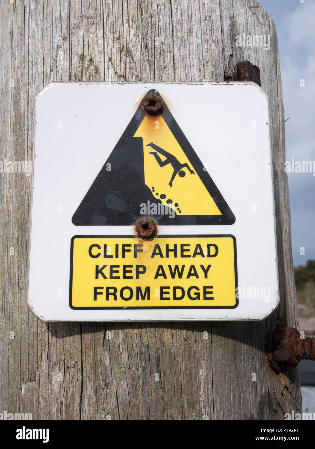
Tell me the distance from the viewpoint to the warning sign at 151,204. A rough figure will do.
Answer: 16 centimetres
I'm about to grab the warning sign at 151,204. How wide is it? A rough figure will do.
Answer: 10 centimetres
